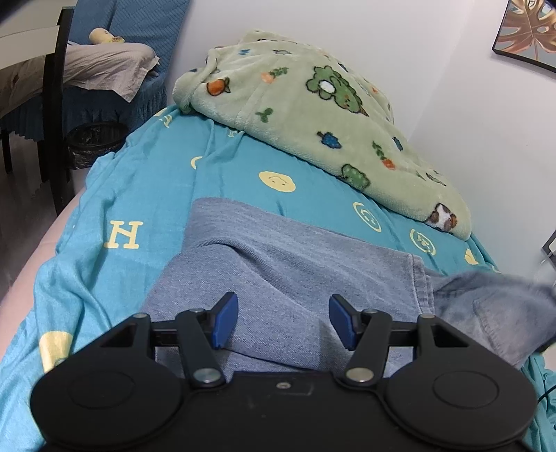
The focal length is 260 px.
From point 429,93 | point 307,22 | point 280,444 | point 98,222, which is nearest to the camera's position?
point 280,444

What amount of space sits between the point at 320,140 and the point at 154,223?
15.85 inches

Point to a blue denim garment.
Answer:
(295, 268)

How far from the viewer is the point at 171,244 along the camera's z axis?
25.7cm

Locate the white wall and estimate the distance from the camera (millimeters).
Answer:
(434,70), 919 millimeters

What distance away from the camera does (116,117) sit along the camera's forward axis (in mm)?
646

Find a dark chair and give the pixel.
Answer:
(56, 104)

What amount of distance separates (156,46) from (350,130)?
861 millimetres

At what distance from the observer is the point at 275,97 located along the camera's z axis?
528 millimetres

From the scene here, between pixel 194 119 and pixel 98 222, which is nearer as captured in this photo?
pixel 98 222

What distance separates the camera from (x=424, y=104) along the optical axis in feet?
3.446

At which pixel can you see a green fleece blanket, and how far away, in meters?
[306, 115], 0.539 meters

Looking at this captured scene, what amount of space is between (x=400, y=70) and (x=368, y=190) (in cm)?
87.8

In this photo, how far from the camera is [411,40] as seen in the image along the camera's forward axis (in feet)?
2.735

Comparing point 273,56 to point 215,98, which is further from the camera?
point 273,56

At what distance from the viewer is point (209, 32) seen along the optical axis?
800 millimetres

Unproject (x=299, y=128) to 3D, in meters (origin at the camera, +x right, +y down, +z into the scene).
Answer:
(0.034, -0.240, 0.530)

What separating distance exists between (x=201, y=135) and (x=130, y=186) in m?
0.232

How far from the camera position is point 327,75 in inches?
23.43

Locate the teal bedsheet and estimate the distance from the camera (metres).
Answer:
[139,181], 0.308 metres

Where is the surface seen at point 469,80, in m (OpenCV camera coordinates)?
(0.827, -0.702, 0.763)

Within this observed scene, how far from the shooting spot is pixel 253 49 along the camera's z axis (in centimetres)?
61.1
